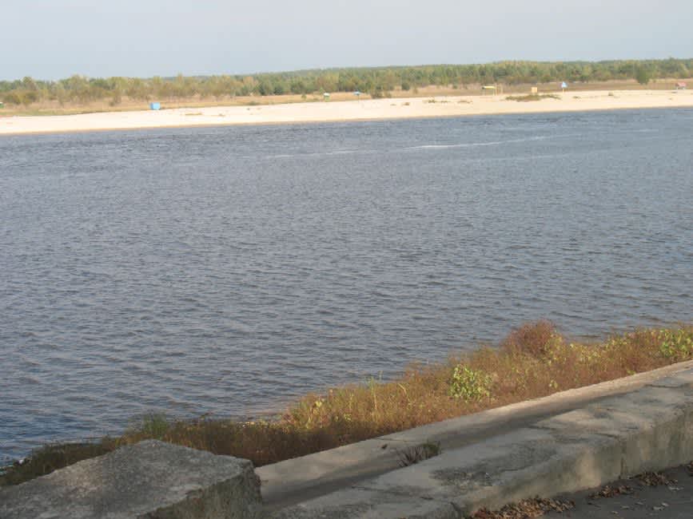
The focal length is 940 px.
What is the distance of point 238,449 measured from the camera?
28.2 ft

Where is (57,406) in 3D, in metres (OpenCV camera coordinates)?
(-3.93, 2.00, 12.80)

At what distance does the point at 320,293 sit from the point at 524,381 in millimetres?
8614

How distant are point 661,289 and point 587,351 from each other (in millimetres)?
6815

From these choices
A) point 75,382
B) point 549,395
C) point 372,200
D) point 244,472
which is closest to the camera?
point 244,472

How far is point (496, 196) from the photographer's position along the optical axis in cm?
3444

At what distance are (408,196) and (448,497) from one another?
96.5 ft

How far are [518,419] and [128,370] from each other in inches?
298

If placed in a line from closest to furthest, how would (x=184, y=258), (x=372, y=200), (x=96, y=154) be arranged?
(x=184, y=258) → (x=372, y=200) → (x=96, y=154)

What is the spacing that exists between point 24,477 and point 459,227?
2038 centimetres

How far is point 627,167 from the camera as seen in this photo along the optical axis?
42.7 m

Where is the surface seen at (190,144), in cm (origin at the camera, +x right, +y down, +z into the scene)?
(-1076, -797, 6512)

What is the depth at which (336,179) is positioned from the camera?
4122 cm

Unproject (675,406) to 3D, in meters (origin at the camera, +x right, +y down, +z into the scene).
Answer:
(2.44, 1.10, 7.01)

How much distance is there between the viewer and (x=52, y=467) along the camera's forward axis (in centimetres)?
834

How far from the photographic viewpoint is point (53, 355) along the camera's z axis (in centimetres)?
1541

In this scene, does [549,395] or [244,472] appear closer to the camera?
[244,472]

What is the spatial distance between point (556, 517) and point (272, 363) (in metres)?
9.05

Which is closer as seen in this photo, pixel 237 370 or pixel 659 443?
pixel 659 443

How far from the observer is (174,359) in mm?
14961

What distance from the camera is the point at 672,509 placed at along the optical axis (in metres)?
5.98

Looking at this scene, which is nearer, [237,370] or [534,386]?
[534,386]

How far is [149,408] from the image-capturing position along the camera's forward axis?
1263cm
